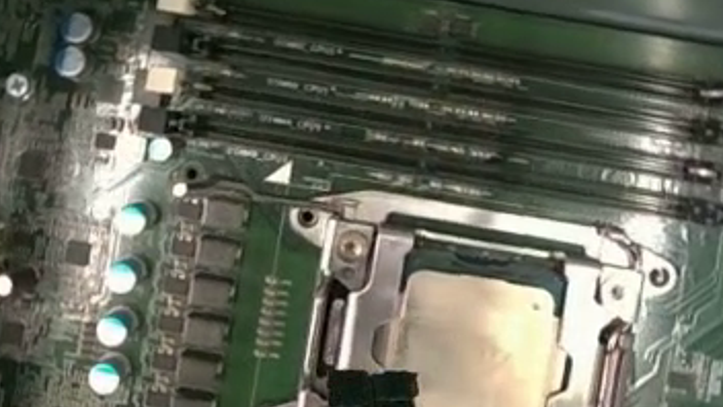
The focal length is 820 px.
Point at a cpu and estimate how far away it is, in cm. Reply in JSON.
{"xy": [485, 350], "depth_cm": 20.6}
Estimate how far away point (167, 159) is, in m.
0.216
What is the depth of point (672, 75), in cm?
21.3
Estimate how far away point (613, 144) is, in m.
0.213
